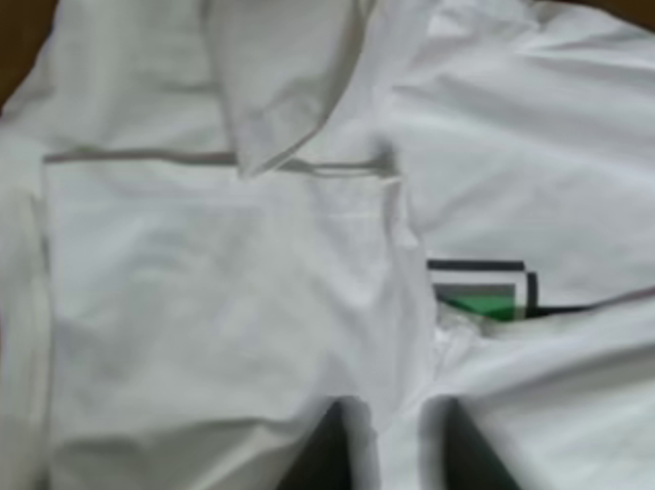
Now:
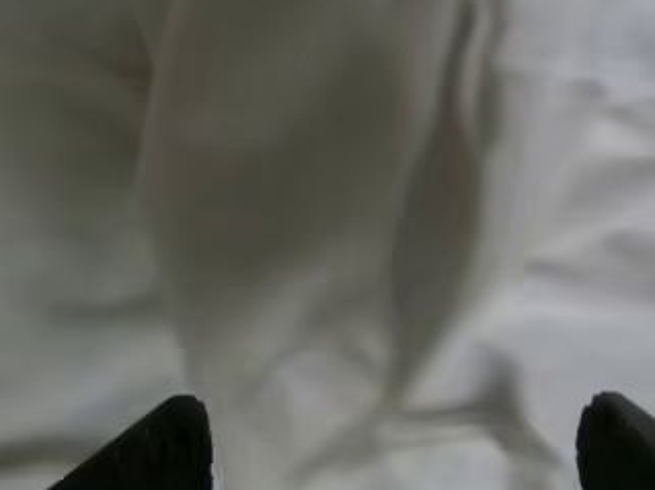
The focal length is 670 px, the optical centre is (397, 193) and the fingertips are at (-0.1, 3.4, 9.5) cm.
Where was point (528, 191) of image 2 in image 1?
[395, 47]
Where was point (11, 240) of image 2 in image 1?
[144, 52]
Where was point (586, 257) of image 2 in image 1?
[426, 86]
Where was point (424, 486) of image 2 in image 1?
[339, 200]
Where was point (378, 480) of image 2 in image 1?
[316, 185]
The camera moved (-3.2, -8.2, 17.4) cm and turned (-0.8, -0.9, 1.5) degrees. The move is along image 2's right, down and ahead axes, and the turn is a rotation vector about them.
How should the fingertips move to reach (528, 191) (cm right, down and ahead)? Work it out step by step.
In image 1: (395, 47)
Lens distortion: small
Without the rotation = (395, 47) rotated by (0.8, 0.9, -1.5) degrees = (402, 37)
Parallax in y = 37 - 191 = -154 px
Pixels from centre = 37 - 193 = -156 px
Depth = (focal length · move down - pixels from centre · move ahead) / parallax = (670 · (-8.2) - (-156) · 17.4) / (-154) = (-5494 - (-2714.4)) / (-154) = -2779.6 / (-154) = 18.0 cm
Right of the camera = (x - centre x) · depth / focal length = (528 - 397) · 18.0 / 670 = 3.5 cm
Down from the camera = (y - centre y) · depth / focal length = (191 - 193) · 18.0 / 670 = -0.1 cm
Offset = (right, down, depth) - fingertips = (3.5, -0.1, 18.0) - (-0.1, 3.4, 9.5) = (3.6, -3.5, 8.5) cm
Would the fingertips close on that exact spot? no
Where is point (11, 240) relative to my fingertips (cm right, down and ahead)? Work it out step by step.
In image 1: (144, 52)
Lens distortion: small
Without the rotation = (144, 52) rotated by (0.8, 0.9, -1.5) degrees = (152, 50)
Parallax in y = 50 - 240 = -190 px
Pixels from centre = 50 - 193 = -143 px
Depth = (focal length · move down - pixels from centre · move ahead) / parallax = (670 · (-8.2) - (-143) · 17.4) / (-190) = (-5494 - (-2488.2)) / (-190) = -3005.8 / (-190) = 15.8 cm
Right of the camera = (x - centre x) · depth / focal length = (11 - 397) · 15.8 / 670 = -9.1 cm
Down from the camera = (y - centre y) · depth / focal length = (240 - 193) · 15.8 / 670 = 1.1 cm
Offset = (right, down, depth) - fingertips = (-9.1, 1.1, 15.8) - (-0.1, 3.4, 9.5) = (-9.0, -2.3, 6.3) cm
Would the fingertips close on that exact spot? no
